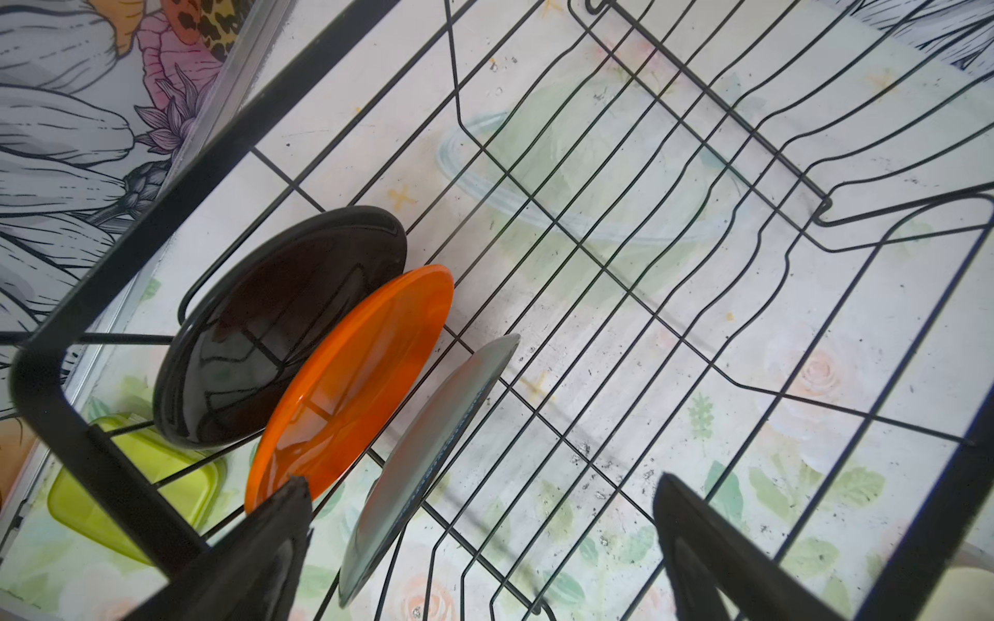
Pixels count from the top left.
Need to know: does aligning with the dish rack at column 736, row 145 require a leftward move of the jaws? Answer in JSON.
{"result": false}
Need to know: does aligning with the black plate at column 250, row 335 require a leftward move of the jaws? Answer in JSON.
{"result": true}
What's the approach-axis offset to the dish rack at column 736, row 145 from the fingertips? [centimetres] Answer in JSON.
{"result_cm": 26.6}
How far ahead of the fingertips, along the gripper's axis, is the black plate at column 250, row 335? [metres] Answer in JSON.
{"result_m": 0.078}
